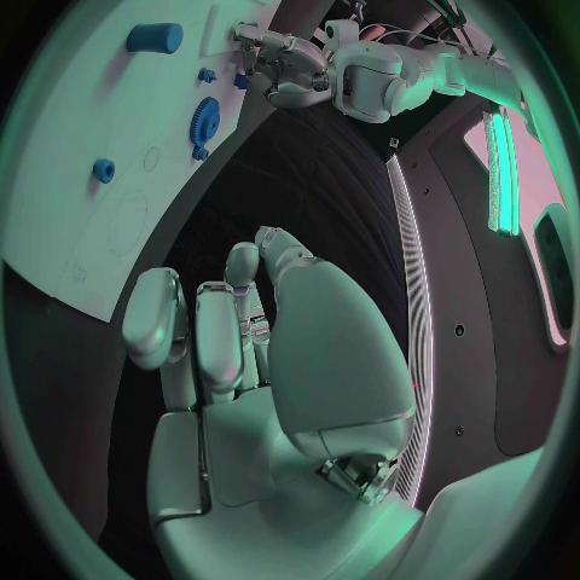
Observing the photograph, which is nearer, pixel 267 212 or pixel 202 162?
pixel 202 162

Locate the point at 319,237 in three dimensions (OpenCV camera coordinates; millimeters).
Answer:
(196, -240, 907)

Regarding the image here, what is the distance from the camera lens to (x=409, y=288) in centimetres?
140.0

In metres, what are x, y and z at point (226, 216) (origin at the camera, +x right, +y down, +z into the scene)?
(-0.257, -0.254, 0.658)

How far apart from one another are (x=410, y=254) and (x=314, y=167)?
1.360 metres

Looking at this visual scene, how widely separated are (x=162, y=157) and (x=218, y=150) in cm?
19.9

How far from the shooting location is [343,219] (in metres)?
1.067

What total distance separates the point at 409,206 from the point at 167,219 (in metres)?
2.587

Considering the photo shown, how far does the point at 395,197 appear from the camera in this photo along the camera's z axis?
1.932 metres

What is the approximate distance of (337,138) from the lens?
1412mm

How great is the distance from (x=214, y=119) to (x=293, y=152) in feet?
3.199

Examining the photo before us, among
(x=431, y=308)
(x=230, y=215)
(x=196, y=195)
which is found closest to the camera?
(x=196, y=195)

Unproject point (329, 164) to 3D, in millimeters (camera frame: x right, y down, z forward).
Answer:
(357, -812, 1151)

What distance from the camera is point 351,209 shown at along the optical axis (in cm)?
115.1

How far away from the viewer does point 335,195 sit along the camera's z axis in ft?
3.562

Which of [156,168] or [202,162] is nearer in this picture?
[156,168]

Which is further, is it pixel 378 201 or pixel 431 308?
pixel 378 201

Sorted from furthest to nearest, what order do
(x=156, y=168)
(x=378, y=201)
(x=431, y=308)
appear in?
1. (x=378, y=201)
2. (x=431, y=308)
3. (x=156, y=168)

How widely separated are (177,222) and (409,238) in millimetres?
2196

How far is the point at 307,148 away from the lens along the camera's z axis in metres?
1.061

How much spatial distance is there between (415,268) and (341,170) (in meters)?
1.146

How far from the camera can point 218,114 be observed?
17.3 cm

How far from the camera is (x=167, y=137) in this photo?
0.124m
